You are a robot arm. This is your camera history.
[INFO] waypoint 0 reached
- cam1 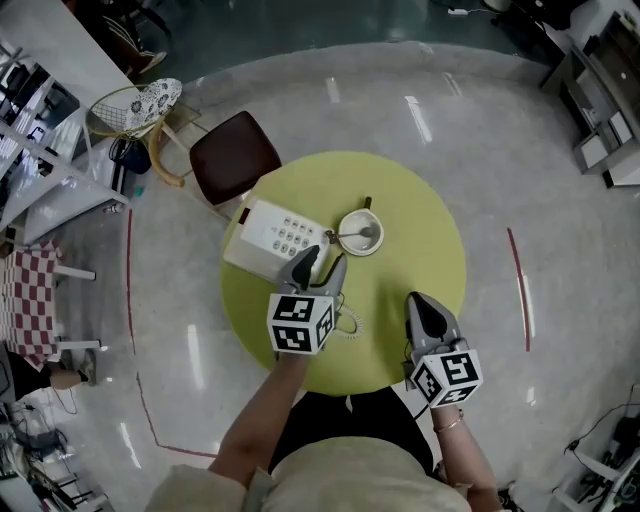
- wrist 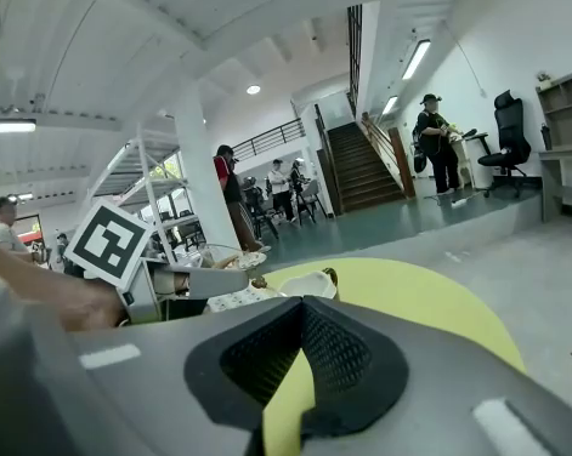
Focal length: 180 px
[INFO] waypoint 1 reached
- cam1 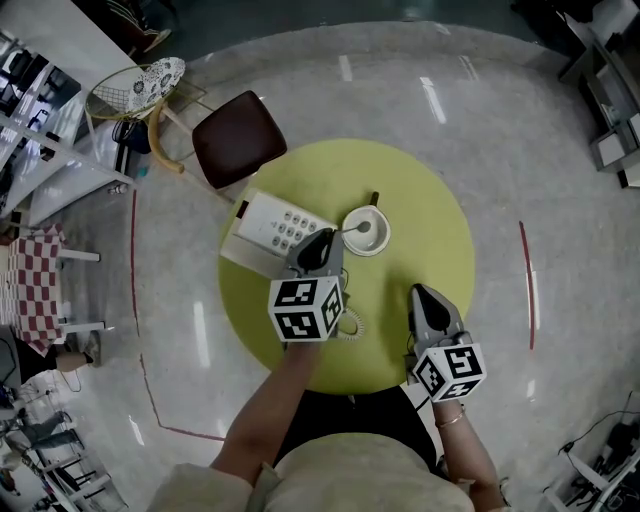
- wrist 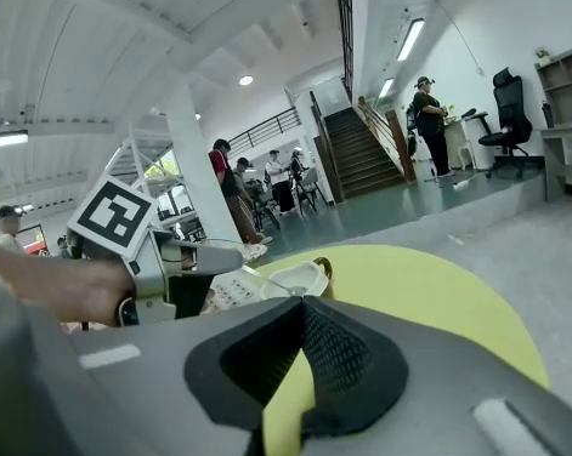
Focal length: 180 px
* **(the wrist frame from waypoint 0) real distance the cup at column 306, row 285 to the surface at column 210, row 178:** 1.73 meters
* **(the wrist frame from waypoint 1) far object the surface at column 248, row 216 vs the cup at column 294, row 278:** The surface at column 248, row 216
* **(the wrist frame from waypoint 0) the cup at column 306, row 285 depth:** 0.28 meters
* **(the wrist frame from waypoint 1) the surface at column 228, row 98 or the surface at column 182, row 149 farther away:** The surface at column 228, row 98
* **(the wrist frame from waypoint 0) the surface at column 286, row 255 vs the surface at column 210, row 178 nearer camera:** The surface at column 210, row 178
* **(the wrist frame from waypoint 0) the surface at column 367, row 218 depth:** 2.35 meters
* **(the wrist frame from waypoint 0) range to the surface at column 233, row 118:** 6.63 meters
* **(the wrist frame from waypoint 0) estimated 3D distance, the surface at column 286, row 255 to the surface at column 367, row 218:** 1.21 meters
